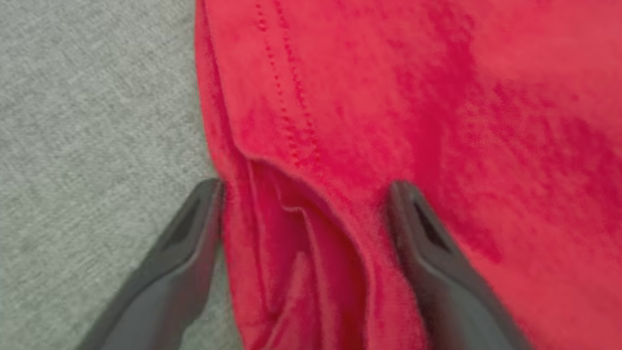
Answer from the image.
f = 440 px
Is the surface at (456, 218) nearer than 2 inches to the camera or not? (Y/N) N.
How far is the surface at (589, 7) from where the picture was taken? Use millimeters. 123 millimeters.
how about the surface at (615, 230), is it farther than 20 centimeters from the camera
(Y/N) N.
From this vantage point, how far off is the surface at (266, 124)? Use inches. 4 inches.
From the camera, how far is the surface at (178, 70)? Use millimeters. 112 millimeters.
